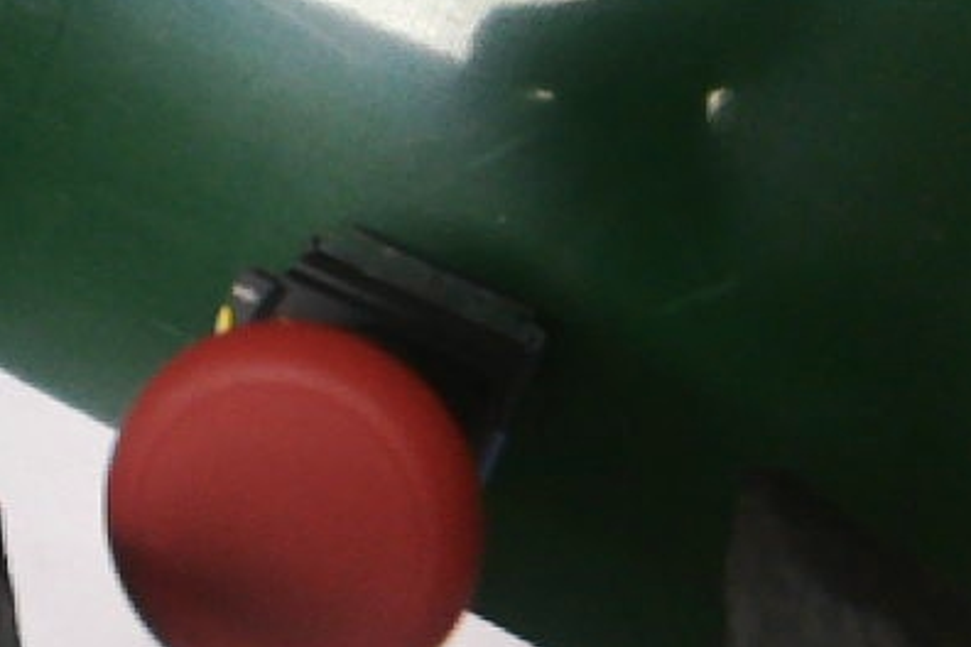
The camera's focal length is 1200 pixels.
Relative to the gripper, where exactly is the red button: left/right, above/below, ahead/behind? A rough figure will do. 8mm to the left, 16mm up, 12mm back
